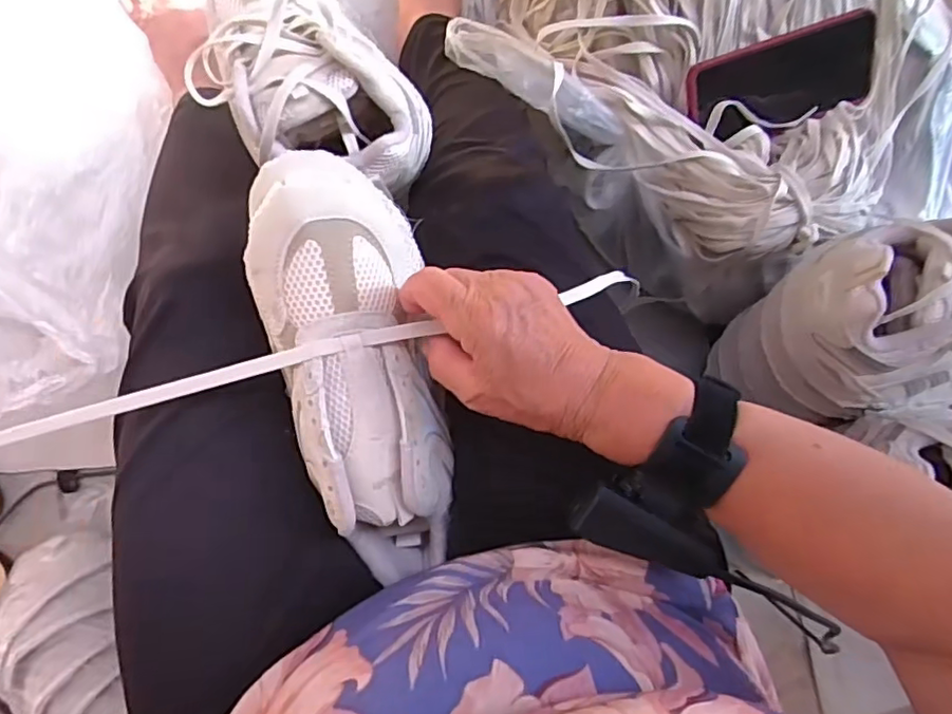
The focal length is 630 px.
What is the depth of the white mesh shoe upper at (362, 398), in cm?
36.2
